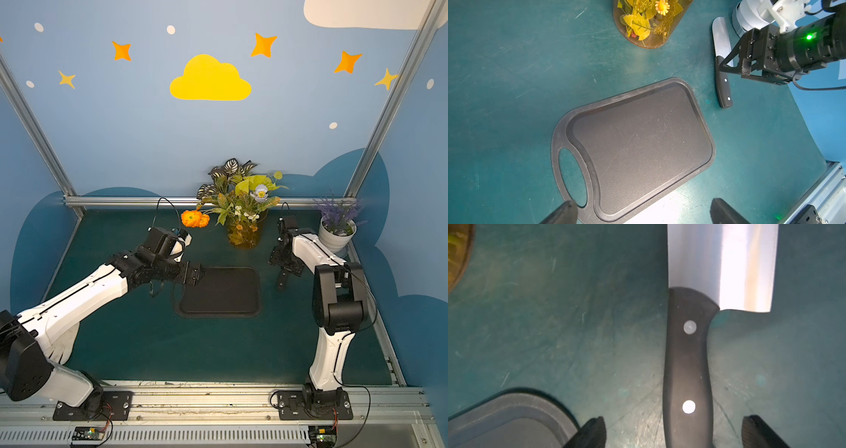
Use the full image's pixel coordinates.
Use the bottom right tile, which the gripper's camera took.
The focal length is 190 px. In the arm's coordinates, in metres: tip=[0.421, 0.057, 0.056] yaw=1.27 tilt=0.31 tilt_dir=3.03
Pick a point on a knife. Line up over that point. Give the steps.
Knife: at (687, 385)
Spot straight below the gripper: (679, 406)
Error right in the image: about 0.005 m
Error up in the image: about 0.013 m
Image right, in the arm's axes = (cos(yaw), sin(yaw)) = (cos(1.27), sin(1.27)) = (0.296, 0.955)
Image up, in the arm's axes = (-sin(yaw), cos(yaw)) = (-0.955, 0.296)
Move = error right * image right + error up * image up = 0.005 * (0.296, 0.955) + 0.013 * (-0.955, 0.296) = (-0.011, 0.009) m
New position = tip + move = (0.421, 0.057) + (-0.011, 0.009) = (0.410, 0.066) m
Length of the move = sqrt((-0.011)^2 + 0.009^2) = 0.014 m
Lined up to begin with (within 0.02 m)? 0.014 < 0.02, so yes
